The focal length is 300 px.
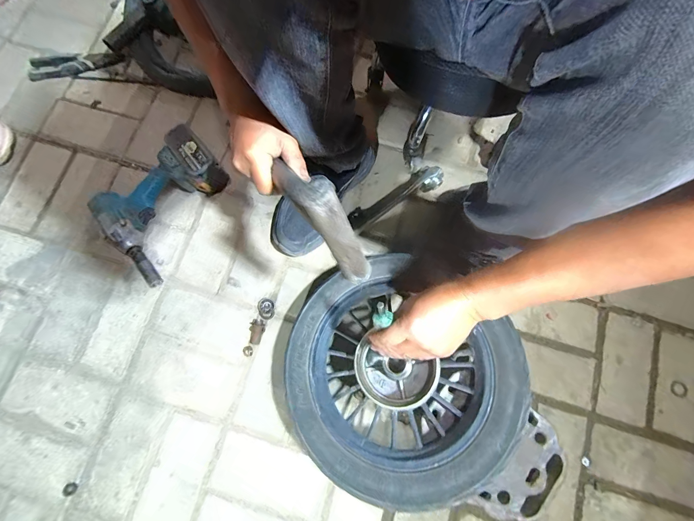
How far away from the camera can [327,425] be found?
0.43 meters

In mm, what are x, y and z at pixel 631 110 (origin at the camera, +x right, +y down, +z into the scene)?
(151, -79, 157)

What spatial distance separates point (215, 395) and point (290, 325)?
0.17 meters

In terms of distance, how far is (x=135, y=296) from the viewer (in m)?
0.56

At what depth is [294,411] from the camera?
432mm

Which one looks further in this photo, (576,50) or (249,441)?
(249,441)

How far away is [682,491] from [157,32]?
4.336ft

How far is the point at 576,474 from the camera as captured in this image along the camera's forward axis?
49.8cm

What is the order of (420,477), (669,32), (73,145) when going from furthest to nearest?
(73,145)
(420,477)
(669,32)

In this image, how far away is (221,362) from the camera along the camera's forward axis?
20.81 inches

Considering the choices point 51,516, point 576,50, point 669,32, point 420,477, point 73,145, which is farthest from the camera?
point 73,145

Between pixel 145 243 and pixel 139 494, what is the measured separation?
1.399 feet

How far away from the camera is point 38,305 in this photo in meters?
0.54

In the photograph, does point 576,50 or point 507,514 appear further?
point 507,514

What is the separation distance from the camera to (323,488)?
488 mm

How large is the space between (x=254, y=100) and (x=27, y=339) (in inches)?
23.32

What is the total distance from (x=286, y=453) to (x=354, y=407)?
13.8 cm

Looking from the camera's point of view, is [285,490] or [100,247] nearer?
[285,490]

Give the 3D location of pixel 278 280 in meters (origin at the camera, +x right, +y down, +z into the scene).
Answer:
(-0.132, 0.037, 0.564)

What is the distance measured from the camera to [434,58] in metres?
0.41

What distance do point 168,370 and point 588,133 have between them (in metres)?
0.64

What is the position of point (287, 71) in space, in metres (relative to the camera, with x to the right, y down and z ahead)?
(-0.057, -0.179, 0.280)

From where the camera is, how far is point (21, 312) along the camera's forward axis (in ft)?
1.77
